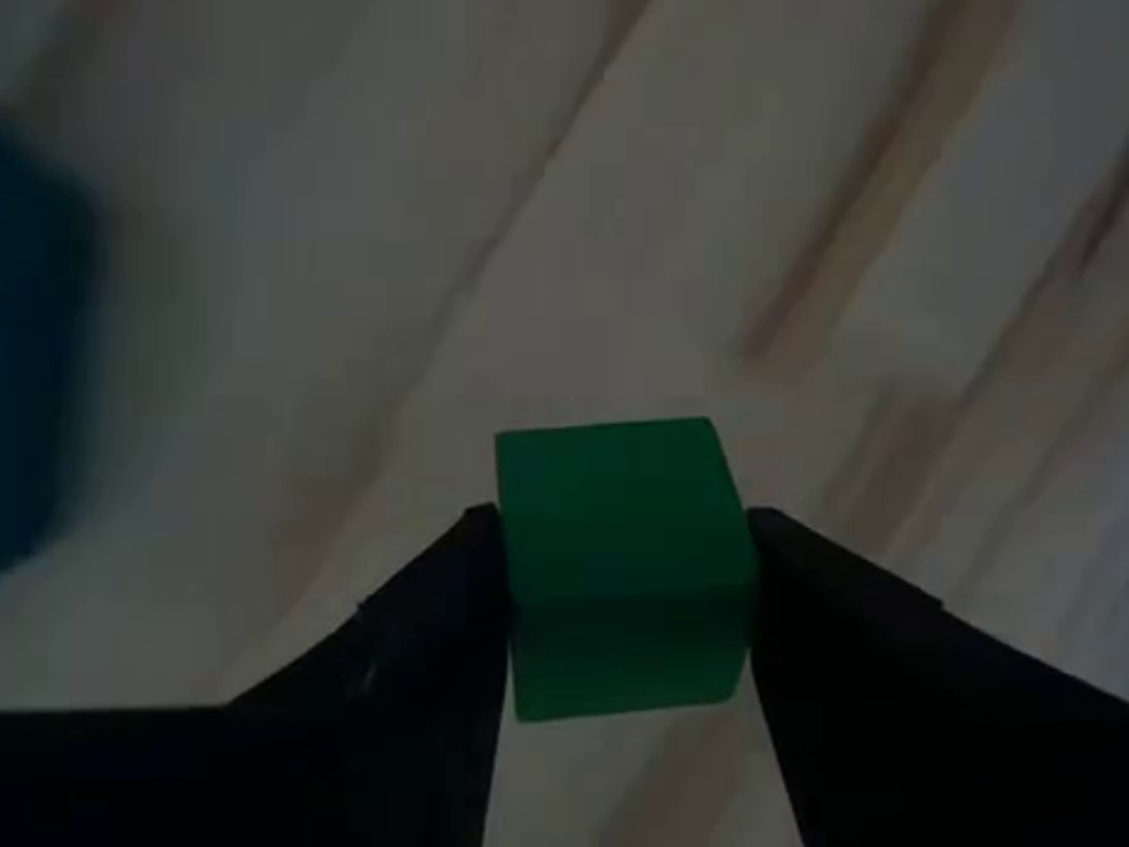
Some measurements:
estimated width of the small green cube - 2.9 cm.
